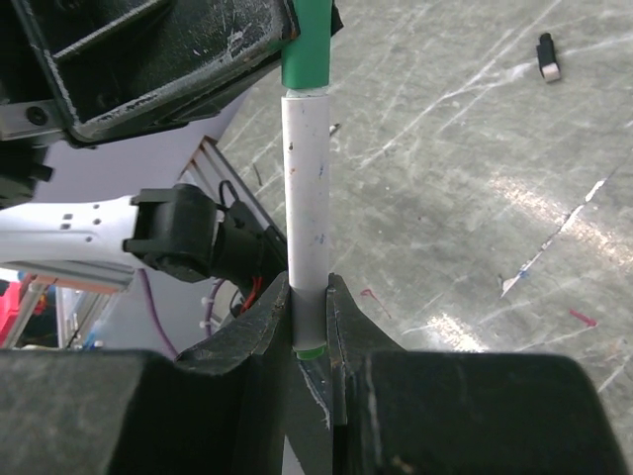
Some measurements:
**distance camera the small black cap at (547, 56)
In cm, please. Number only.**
29.9

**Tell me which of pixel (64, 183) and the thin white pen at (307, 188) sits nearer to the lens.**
thin white pen at (307, 188)

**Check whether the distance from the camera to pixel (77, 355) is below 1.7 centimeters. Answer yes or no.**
no

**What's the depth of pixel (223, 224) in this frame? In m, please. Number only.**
0.430

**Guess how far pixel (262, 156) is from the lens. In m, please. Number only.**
0.544

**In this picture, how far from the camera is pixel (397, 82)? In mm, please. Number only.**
414

